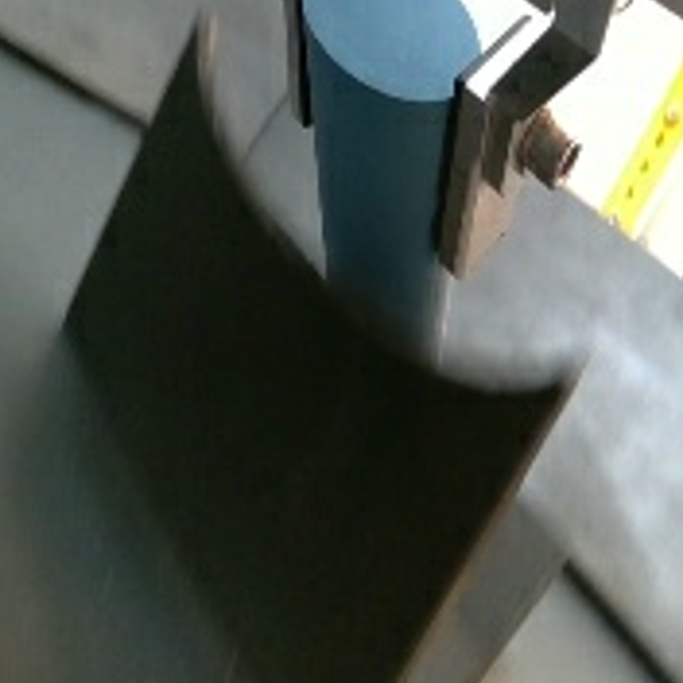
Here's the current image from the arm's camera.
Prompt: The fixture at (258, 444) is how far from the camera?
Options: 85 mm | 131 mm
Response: 131 mm

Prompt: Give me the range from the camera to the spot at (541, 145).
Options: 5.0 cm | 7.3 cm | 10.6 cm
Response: 10.6 cm

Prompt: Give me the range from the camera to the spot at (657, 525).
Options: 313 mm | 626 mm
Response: 313 mm

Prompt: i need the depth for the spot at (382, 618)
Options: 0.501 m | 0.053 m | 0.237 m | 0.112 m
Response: 0.112 m

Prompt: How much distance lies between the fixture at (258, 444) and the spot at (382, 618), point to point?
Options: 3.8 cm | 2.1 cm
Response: 3.8 cm

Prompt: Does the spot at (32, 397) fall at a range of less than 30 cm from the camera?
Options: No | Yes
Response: Yes

